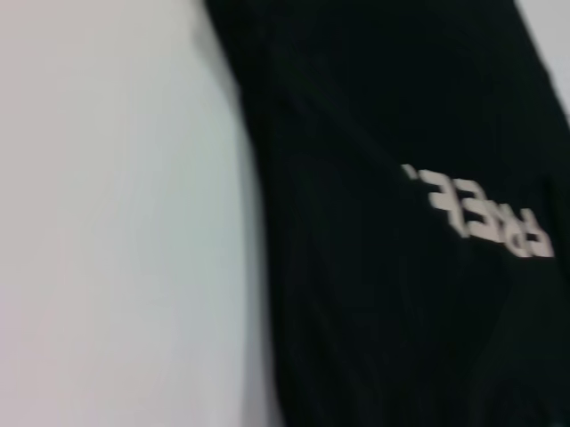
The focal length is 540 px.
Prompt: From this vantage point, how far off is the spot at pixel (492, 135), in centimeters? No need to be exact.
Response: 49 cm

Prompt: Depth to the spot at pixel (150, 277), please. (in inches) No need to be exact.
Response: 9 in

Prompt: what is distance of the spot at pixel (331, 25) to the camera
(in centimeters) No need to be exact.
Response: 40 cm

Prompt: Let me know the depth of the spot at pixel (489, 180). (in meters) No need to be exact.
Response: 0.45 m

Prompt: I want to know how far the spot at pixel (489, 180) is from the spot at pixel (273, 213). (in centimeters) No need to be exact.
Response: 24 cm

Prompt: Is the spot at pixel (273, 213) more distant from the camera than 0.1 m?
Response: Yes

